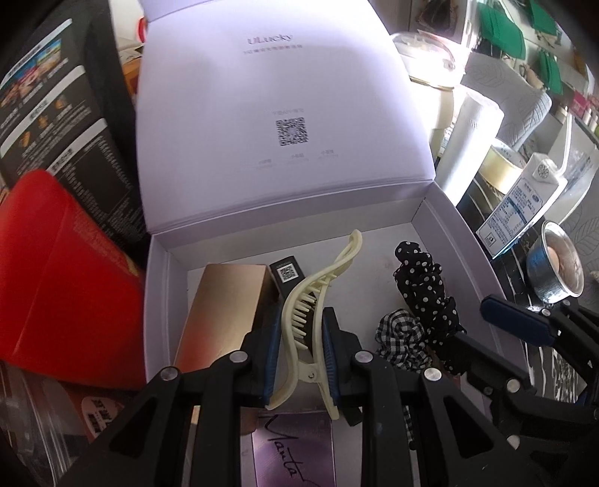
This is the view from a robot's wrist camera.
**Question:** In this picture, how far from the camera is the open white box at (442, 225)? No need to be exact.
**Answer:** Approximately 16 centimeters.

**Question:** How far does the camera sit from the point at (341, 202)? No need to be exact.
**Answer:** Approximately 16 centimeters.

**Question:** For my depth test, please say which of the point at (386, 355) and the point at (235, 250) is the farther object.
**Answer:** The point at (235, 250).

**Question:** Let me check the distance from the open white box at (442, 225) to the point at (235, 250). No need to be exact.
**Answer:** Approximately 17 centimeters.

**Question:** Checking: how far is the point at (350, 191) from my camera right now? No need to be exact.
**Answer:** Approximately 15 centimeters.

